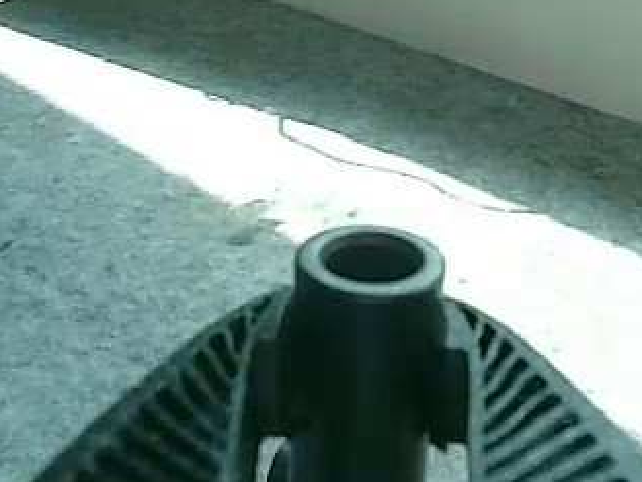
Operator: closer one? the spot at pixel 384,27 / the spot at pixel 610,97
Robot: spot at pixel 610,97
Operator: From the spot at pixel 107,187, how far is the spot at pixel 46,87? I need it in inches. Just the number.
Robot: 4.7
Operator: distance the spot at pixel 269,130 and the spot at pixel 292,394
I need it in inches. Just the number.
Robot: 14.6
Operator: Estimate how far from the lens the spot at pixel 292,394 is. I need it in inches. Just the number.
Robot: 4.8
Operator: How far does the spot at pixel 384,27 sit from the spot at pixel 610,97? I need it in inches. Just the number.
Robot: 6.4
